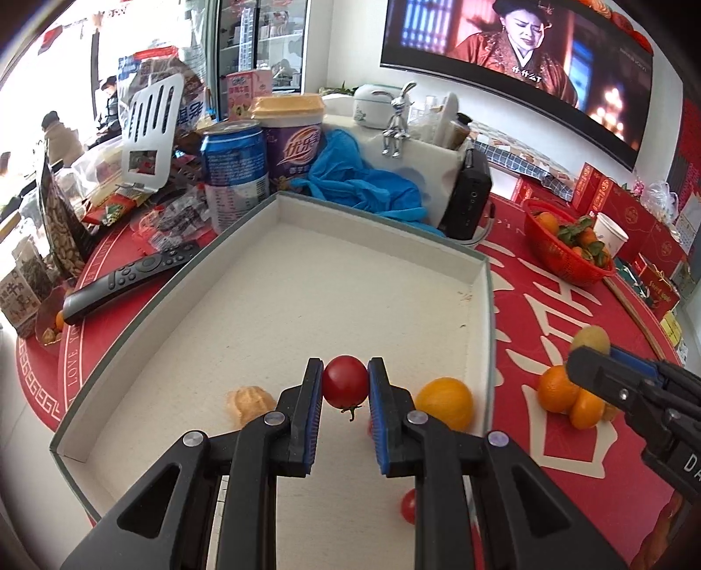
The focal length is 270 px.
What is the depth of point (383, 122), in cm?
22.8
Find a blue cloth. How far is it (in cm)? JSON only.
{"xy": [339, 176], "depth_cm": 26.5}
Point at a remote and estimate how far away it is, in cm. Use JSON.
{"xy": [135, 274], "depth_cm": 18.3}
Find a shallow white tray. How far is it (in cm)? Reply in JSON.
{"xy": [307, 278], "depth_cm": 21.5}
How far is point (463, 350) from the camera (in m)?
0.181
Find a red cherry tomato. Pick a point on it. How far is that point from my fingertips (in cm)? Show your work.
Where the fingertips would meet: pixel (343, 370), depth ≈ 13.1 cm
Red cherry tomato: pixel (346, 379), depth ≈ 10.7 cm
Forward = object depth − fingertip depth = 10.7 − 13.1 = -2.4 cm
Right of the fingertips ≈ 0.1 cm
Down from the fingertips ≈ -0.2 cm
Distance = √(forward² + right² + down²) = √((-2.4)² + 0.1² + (-0.2)²) = 2.4 cm
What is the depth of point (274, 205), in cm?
24.3
